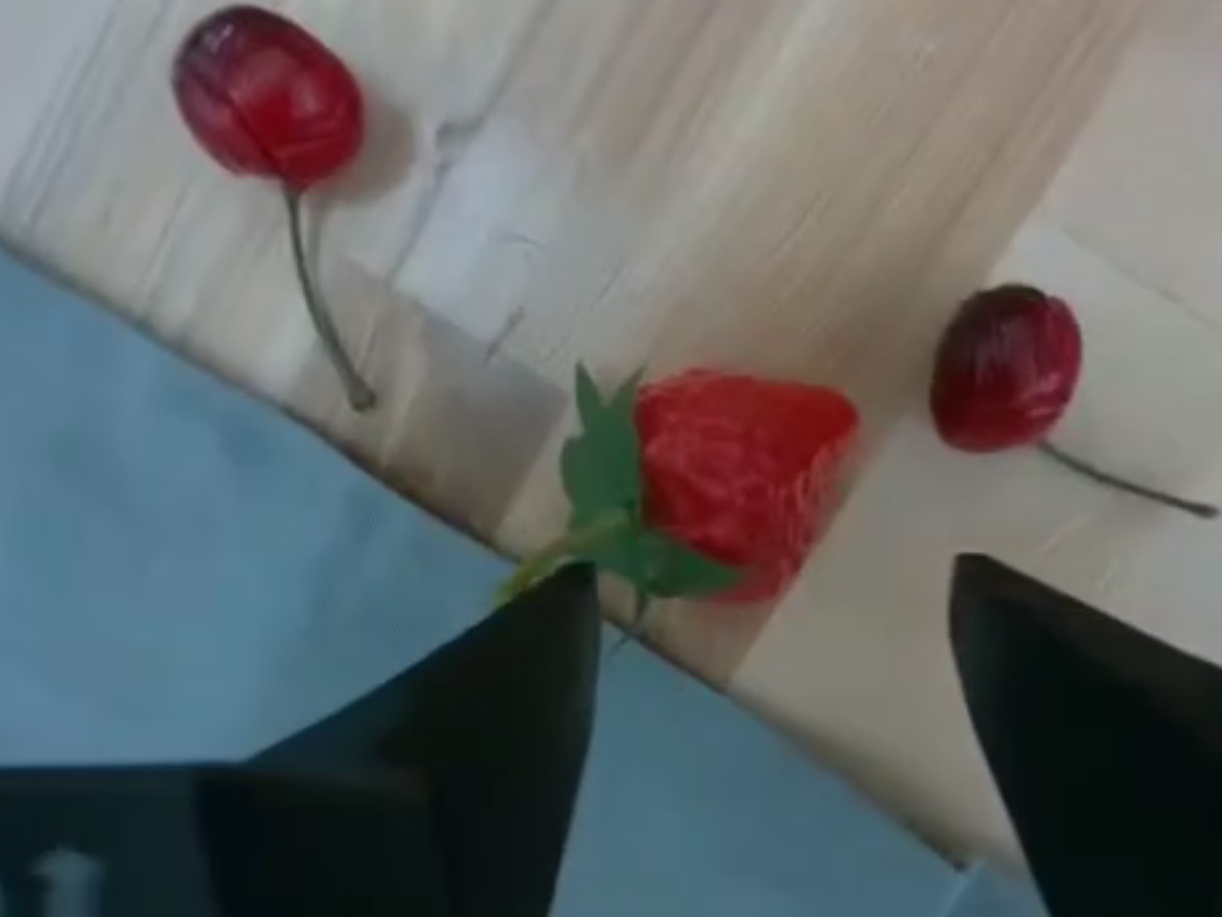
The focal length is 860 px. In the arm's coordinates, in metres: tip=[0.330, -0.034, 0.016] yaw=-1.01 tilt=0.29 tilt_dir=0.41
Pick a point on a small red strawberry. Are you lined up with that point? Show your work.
Small red strawberry: at (702, 455)
Spot straight below the gripper: (762, 580)
Error right in the picture ≈ -0.008 m
Error up in the picture ≈ 0.017 m
Picture right, in the arm's axes = (cos(yaw), sin(yaw)) = (cos(-1.01), sin(-1.01)) = (0.532, -0.847)
Picture up, in the arm's axes = (-sin(yaw), cos(yaw)) = (0.847, 0.532)
Move = error right × picture right + error up × picture up = -0.008 × (0.532, -0.847) + 0.017 × (0.847, 0.532) = (0.010, 0.016) m
New position = tip + move = (0.330, -0.034) + (0.010, 0.016) = (0.340, -0.018) m
Length of the move = √(0.010² + 0.016²) = 0.019 m
Lined up (within 0.02 m)? 0.019 < 0.02, so yes
